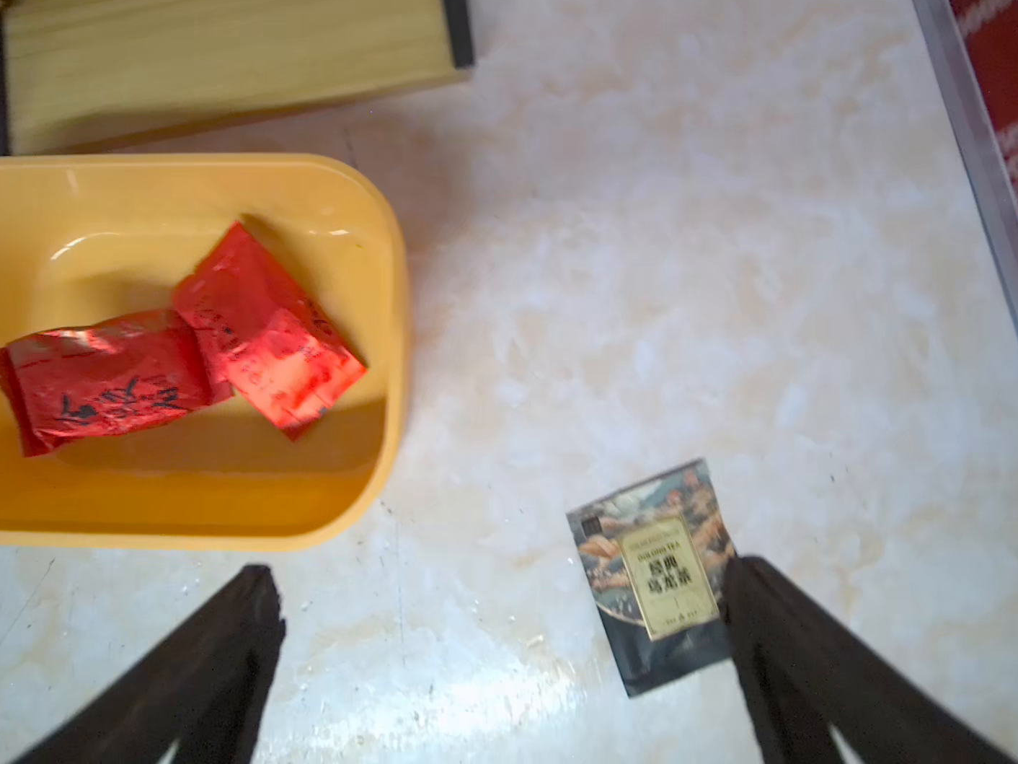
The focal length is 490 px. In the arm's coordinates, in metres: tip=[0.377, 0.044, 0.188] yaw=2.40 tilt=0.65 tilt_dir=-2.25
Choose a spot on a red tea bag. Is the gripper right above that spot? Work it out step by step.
Red tea bag: pixel (270, 341)
Where the gripper would land: (514, 485)
Offset right in the image: about -0.131 m
Offset up in the image: about 0.072 m
Image right, in the arm's axes = (cos(yaw), sin(yaw)) = (cos(2.40), sin(2.40)) = (-0.737, 0.675)
Image up, in the arm's axes = (-sin(yaw), cos(yaw)) = (-0.675, -0.737)
Move = offset right * image right + offset up * image up = -0.131 * (-0.737, 0.675) + 0.072 * (-0.675, -0.737) = (0.048, -0.141) m
Goal = tip + move = (0.377, 0.044) + (0.048, -0.141) = (0.425, -0.097) m
Length of the move = sqrt(0.048^2 + (-0.141)^2) = 0.149 m
Lined up (within 0.02 m)? 0.149 >= 0.02, so no
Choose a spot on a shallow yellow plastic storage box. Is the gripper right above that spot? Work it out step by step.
Shallow yellow plastic storage box: pixel (40, 242)
Where the gripper would land: (514, 485)
Offset right in the image: about -0.273 m
Offset up in the image: about 0.125 m
Image right, in the arm's axes = (cos(yaw), sin(yaw)) = (cos(2.40), sin(2.40)) = (-0.737, 0.675)
Image up, in the arm's axes = (-sin(yaw), cos(yaw)) = (-0.675, -0.737)
Move = offset right * image right + offset up * image up = -0.273 * (-0.737, 0.675) + 0.125 * (-0.675, -0.737) = (0.117, -0.276) m
Goal = tip + move = (0.377, 0.044) + (0.117, -0.276) = (0.494, -0.232) m
Length of the move = sqrt(0.117^2 + (-0.276)^2) = 0.300 m
Lined up (within 0.02 m)? 0.300 >= 0.02, so no
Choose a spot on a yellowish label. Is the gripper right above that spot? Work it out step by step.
Yellowish label: pixel (664, 567)
Where the gripper would land: (514, 485)
Offset right in the image: about 0.080 m
Offset up in the image: about -0.039 m
Image right, in the arm's axes = (cos(yaw), sin(yaw)) = (cos(2.40), sin(2.40)) = (-0.737, 0.675)
Image up, in the arm's axes = (-sin(yaw), cos(yaw)) = (-0.675, -0.737)
Move = offset right * image right + offset up * image up = 0.080 * (-0.737, 0.675) + (-0.039) * (-0.675, -0.737) = (-0.033, 0.083) m
Goal = tip + move = (0.377, 0.044) + (-0.033, 0.083) = (0.344, 0.127) m
Length of the move = sqrt((-0.033)^2 + 0.083^2) = 0.089 m
Lined up (within 0.02 m)? 0.089 >= 0.02, so no
